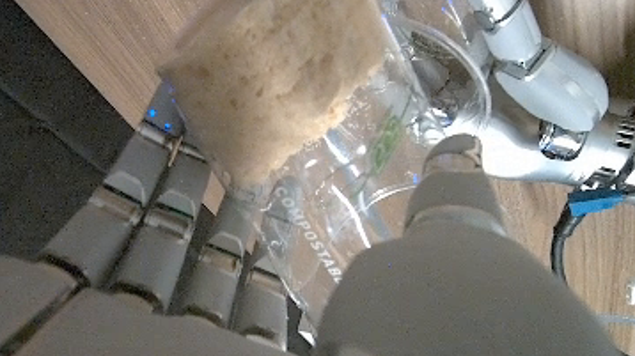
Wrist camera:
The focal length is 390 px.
The scene depth at the spot at column 607, row 241 is 46 centimetres.
Measured from the camera, the spot at column 566, row 18 is 31 centimetres away.
Measured from the camera, the spot at column 522, row 43 is 22 centimetres away.
The scene depth at the spot at column 492, row 78 is 25 centimetres.
Measured point to point, the spot at column 2, row 124 and the spot at column 31, row 252 are 13 centimetres apart.
From the viewpoint of this photo, the spot at column 2, row 124 is 38 centimetres away.
Of the spot at column 31, row 252 and the spot at column 501, row 96, nearest the camera position is the spot at column 501, row 96.
Measured point to point, the spot at column 566, row 18 and the spot at column 501, row 96 are 9 centimetres apart.
